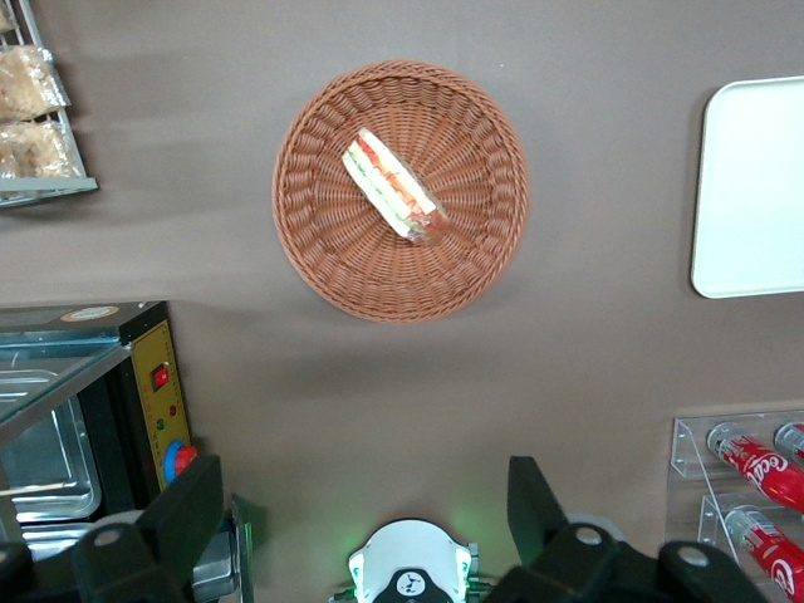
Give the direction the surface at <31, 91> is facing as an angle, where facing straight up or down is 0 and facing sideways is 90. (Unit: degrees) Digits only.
11
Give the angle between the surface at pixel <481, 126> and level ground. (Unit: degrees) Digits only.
62
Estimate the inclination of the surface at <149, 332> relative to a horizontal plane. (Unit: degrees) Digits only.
88
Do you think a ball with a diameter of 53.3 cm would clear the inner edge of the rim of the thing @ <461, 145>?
No.
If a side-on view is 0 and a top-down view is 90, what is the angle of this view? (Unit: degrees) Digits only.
75
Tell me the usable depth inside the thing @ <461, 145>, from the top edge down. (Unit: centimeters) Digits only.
4.5
